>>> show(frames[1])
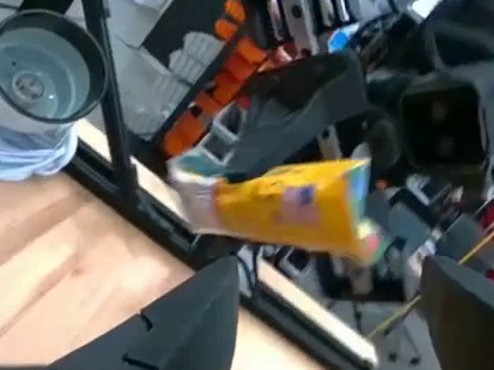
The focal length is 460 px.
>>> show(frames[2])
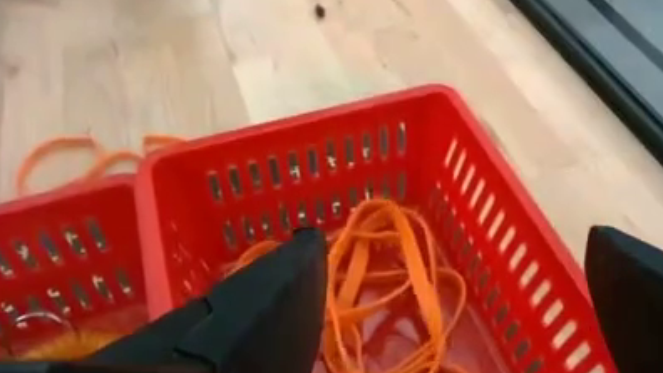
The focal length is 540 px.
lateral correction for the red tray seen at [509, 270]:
Right.
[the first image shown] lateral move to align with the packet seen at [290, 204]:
9 millimeters to the left.
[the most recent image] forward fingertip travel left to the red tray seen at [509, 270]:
62 millimeters.
